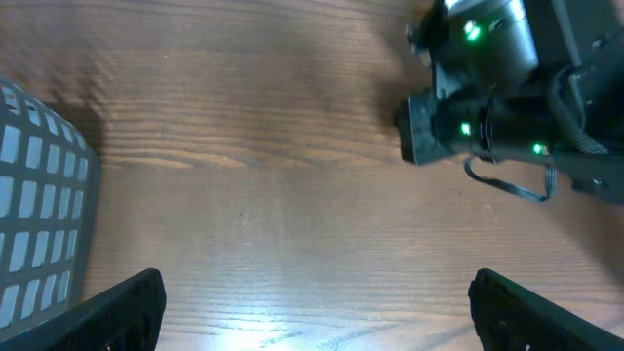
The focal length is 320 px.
lateral correction for the grey basket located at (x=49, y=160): Left
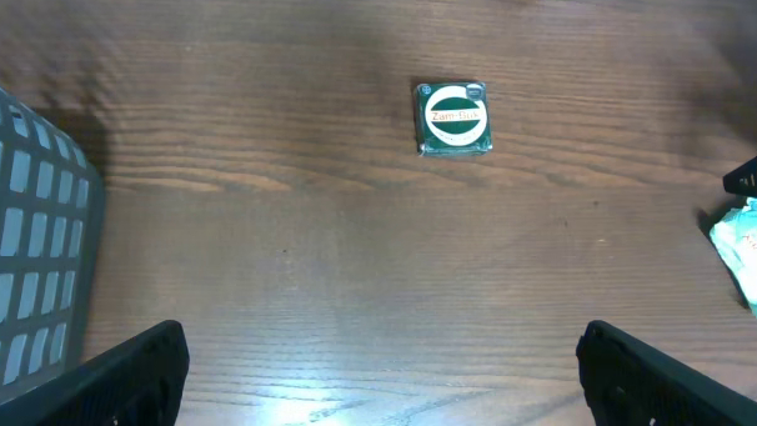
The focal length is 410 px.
lateral correction for the pale green packet: Right
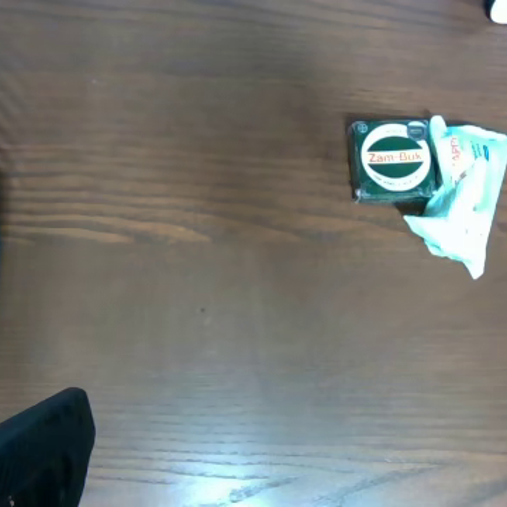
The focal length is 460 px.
lateral correction for the pale green packet: Right
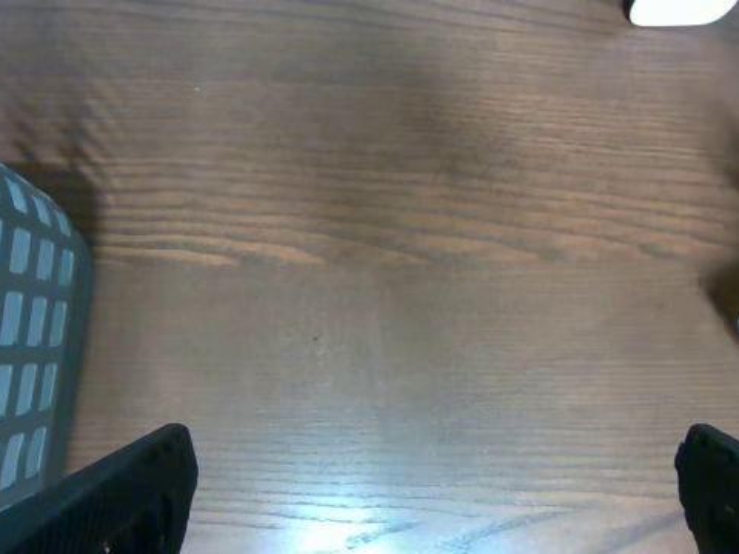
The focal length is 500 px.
lateral correction for the grey basket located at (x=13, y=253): Left
